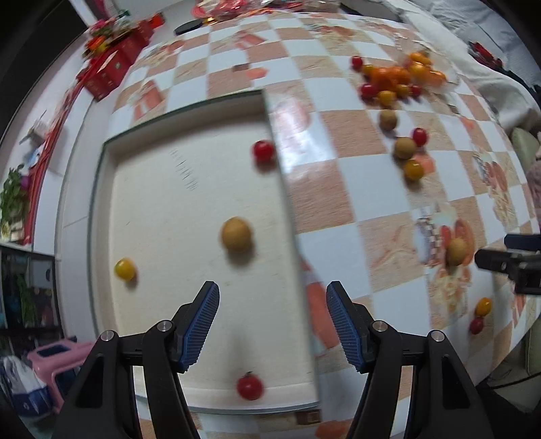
(1) How wide should I open the fingers to get around the tan round fruit at (x=235, y=230), in centimeters? Just the number.
Solution: 2.4
(2) Depth reading at the yellow cherry tomato at (x=124, y=268), in centimeters? Just the number.
Solution: 16.3
(3) Depth to the red cherry tomato at (x=249, y=386), please. [centimeters] Just the number.
Solution: 13.6
(4) How far is it from the yellow cherry tomato at (x=124, y=268) over to the red cherry tomato at (x=249, y=386), in centimeters? Just the number.
Solution: 15.6
